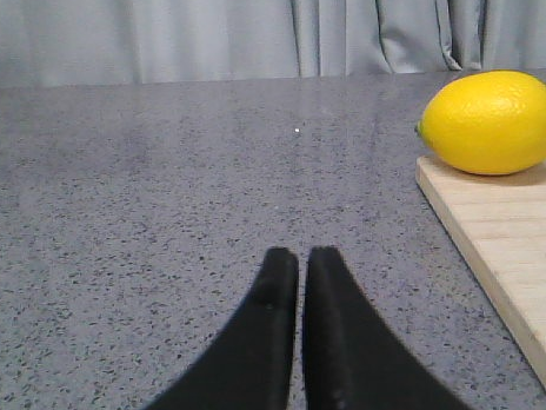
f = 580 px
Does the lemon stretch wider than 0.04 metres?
Yes.
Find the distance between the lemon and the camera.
Approximately 0.345 metres.
